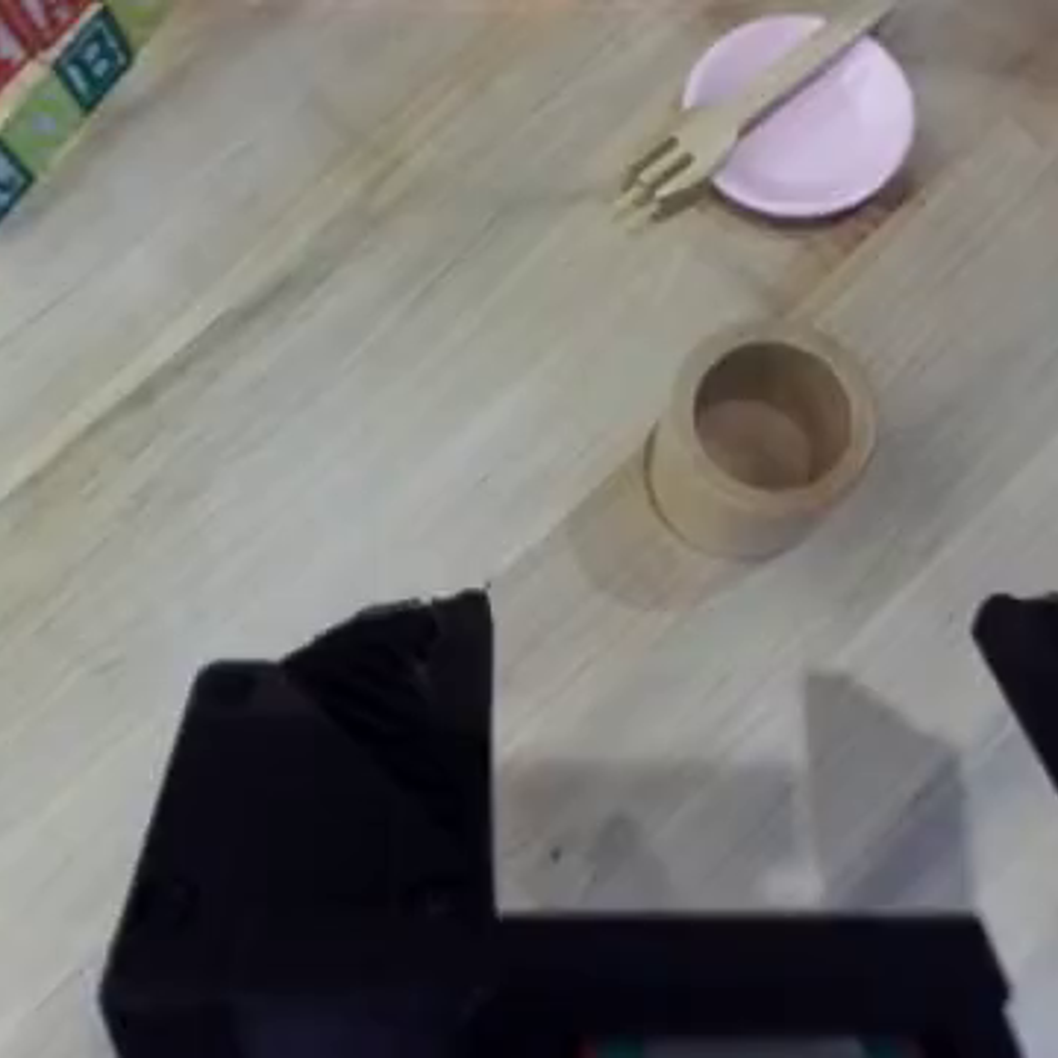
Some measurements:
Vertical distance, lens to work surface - 34.2 cm
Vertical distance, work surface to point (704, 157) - 1.9 cm
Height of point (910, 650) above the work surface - 0.0 cm
